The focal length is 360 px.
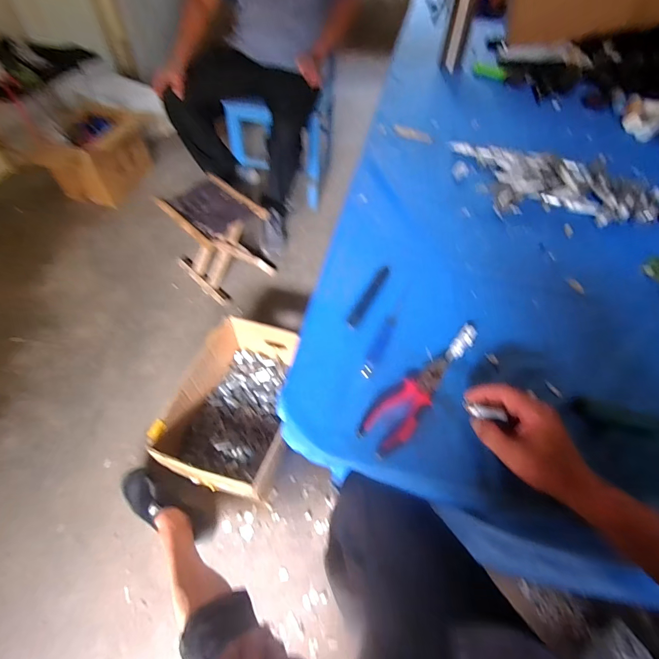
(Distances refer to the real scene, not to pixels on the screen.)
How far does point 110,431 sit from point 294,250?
36.98 inches

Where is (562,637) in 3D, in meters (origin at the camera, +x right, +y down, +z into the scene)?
(0.522, 0.691, 0.802)

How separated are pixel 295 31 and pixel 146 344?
1217 millimetres

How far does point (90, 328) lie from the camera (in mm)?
1304

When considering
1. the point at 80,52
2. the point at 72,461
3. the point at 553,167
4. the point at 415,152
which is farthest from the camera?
the point at 80,52

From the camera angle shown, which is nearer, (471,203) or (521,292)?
(521,292)

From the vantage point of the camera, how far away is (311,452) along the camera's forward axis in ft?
1.449

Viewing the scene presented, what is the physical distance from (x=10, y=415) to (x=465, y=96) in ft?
5.416

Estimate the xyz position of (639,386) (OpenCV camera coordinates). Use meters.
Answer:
(0.400, 0.073, 0.462)

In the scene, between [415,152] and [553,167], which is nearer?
[553,167]

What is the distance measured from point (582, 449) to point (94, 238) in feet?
6.447

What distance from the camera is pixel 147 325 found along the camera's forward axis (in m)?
1.258

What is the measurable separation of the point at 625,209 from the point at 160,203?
1247 millimetres

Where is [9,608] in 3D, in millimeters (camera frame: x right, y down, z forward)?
(-740, 645, 828)

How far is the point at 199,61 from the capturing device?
4.287ft

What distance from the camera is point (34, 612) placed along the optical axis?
2.716ft

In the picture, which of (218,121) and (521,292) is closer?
(521,292)

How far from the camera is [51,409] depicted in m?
1.096

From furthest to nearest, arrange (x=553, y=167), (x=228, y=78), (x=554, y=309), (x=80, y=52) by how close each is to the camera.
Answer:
(x=80, y=52) > (x=228, y=78) > (x=553, y=167) > (x=554, y=309)

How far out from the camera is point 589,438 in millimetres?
443

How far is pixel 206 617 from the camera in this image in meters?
0.583

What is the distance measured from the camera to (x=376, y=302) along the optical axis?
0.559 meters

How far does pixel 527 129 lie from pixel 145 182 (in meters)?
1.710
